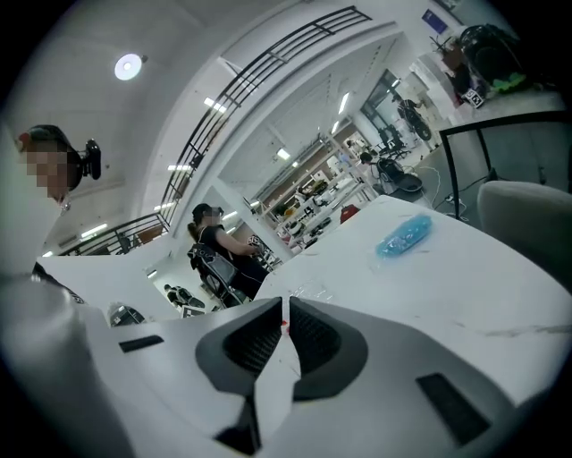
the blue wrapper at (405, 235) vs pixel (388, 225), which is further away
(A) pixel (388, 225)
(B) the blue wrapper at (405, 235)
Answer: A
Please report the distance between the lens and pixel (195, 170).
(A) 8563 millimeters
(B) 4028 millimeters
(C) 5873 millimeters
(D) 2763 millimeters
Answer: D
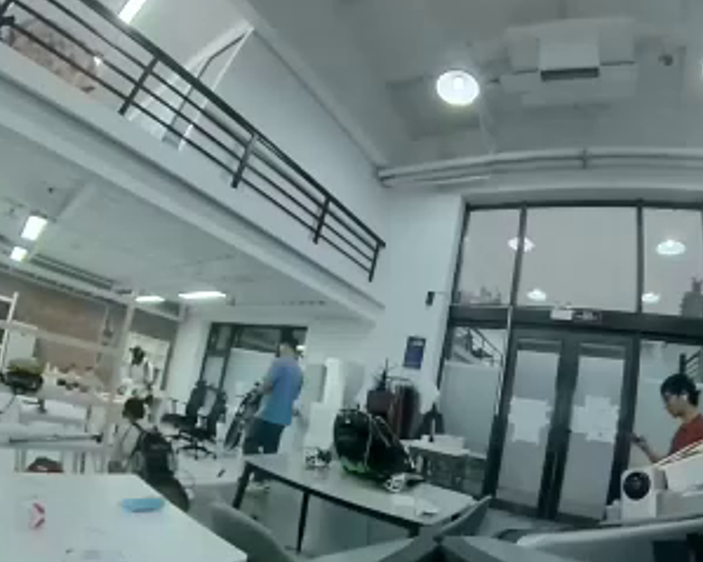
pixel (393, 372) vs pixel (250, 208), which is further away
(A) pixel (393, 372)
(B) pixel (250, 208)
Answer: A
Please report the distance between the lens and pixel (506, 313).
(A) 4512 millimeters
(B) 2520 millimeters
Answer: A
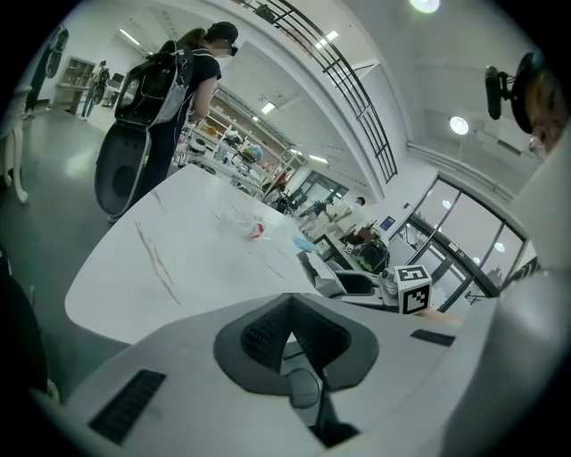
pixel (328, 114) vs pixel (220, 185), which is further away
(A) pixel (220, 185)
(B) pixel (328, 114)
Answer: B
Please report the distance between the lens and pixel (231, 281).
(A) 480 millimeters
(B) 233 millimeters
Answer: B
